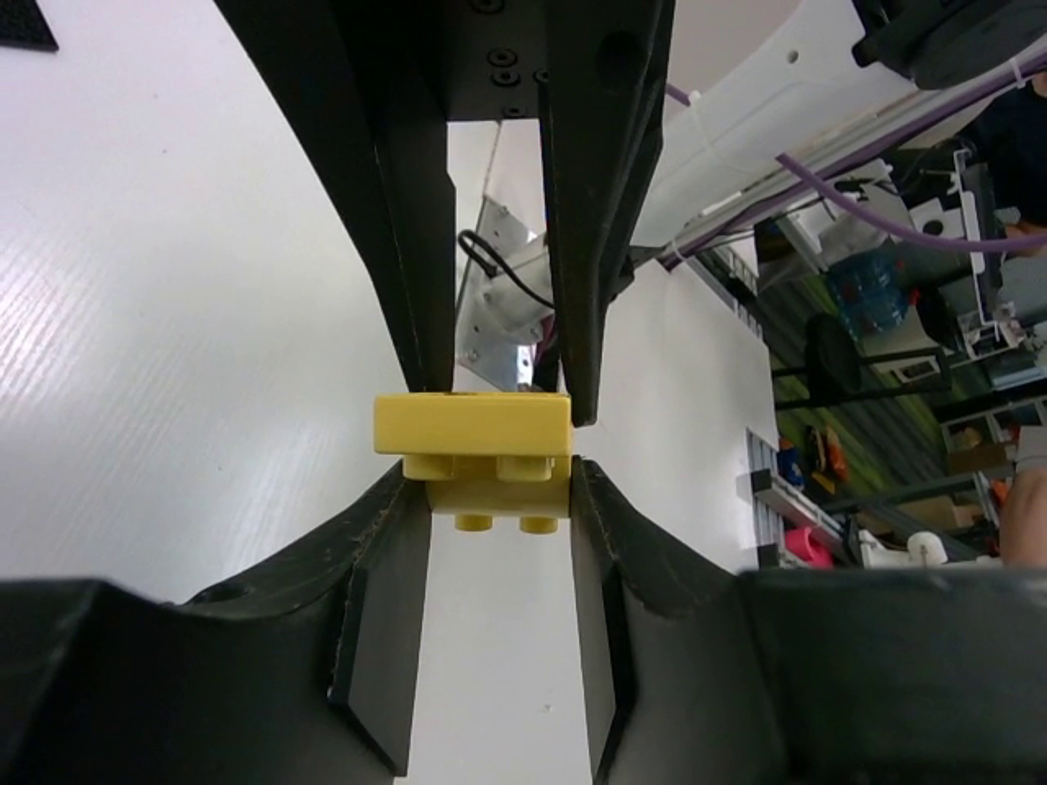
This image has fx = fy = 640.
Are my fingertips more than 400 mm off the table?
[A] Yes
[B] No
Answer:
B
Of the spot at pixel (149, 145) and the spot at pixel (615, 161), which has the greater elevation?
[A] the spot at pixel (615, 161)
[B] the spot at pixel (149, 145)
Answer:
A
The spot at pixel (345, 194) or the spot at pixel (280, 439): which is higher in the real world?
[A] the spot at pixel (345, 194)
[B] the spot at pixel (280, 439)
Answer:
A
